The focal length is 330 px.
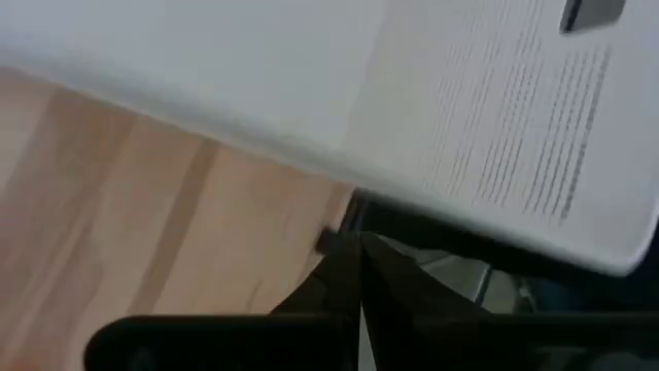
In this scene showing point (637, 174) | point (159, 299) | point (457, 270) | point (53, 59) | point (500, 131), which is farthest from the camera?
point (457, 270)

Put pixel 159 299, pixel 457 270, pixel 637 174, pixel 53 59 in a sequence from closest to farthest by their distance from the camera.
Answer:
1. pixel 637 174
2. pixel 53 59
3. pixel 159 299
4. pixel 457 270

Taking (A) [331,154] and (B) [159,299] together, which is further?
(A) [331,154]

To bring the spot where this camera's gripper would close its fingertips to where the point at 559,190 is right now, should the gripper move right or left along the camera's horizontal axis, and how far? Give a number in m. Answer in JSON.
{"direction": "right", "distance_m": 0.087}

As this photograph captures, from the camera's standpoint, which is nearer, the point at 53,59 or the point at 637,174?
the point at 637,174

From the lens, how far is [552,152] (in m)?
0.149

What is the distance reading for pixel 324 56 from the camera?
281 millimetres

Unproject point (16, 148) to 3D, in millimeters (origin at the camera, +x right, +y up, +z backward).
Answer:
(-189, 24, -198)

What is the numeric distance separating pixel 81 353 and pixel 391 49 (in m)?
0.320

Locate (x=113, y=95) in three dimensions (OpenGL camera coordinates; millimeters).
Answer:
(-144, 62, -218)

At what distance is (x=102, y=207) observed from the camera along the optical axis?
0.222 m

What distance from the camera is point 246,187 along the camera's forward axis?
10.55 inches

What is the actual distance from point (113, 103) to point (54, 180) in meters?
0.061

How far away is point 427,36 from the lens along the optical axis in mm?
244

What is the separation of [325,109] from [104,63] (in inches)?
6.28

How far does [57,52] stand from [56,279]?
0.143 meters

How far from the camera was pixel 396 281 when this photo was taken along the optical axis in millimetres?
71

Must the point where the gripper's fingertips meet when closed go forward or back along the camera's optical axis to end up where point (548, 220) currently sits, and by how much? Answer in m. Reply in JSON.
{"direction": "forward", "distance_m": 0.029}

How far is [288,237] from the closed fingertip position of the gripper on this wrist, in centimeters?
18.7

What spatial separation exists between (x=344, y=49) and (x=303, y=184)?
4.82 inches

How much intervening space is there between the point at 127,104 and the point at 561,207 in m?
0.256

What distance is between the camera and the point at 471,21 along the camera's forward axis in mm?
215

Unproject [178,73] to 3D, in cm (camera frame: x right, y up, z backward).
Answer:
(-10.7, 8.1, -23.2)

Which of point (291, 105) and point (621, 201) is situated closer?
point (621, 201)

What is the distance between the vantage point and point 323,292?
0.066m

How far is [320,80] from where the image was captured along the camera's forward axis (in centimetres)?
28.0

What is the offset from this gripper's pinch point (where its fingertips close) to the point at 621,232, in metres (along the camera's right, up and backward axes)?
(0.094, 0.003, -0.009)
